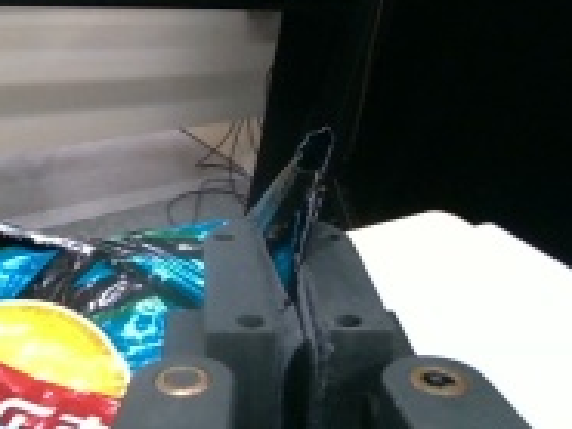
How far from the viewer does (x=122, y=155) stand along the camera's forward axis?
1918mm

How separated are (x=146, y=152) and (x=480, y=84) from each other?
95.3cm

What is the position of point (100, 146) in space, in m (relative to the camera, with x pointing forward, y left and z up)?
(1.836, 0.521, 0.191)

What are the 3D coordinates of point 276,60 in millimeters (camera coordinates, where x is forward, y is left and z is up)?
(1462, 24, 333)

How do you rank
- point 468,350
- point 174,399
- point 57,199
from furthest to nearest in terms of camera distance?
point 57,199 > point 468,350 > point 174,399

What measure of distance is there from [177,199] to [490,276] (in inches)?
58.22

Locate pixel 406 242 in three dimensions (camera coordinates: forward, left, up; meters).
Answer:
(0.670, -0.115, -0.027)

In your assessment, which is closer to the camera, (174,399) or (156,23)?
(174,399)

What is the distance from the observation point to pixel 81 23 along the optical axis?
1532 mm

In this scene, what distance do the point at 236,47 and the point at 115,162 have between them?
19.03 inches

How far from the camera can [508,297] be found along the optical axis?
24.76 inches

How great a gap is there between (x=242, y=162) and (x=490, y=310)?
5.620 feet

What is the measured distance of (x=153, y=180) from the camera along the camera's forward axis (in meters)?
2.051

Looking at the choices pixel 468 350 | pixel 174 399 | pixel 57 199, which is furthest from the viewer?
pixel 57 199

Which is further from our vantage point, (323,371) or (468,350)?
(468,350)

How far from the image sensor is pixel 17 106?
1.496 m

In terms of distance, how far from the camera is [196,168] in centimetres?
218.2

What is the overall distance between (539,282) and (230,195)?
152.3cm

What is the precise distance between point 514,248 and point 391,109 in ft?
3.296

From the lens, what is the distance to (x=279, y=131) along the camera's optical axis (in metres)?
1.585

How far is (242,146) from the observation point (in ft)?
7.349

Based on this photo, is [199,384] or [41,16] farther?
[41,16]

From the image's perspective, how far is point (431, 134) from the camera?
168.5 cm
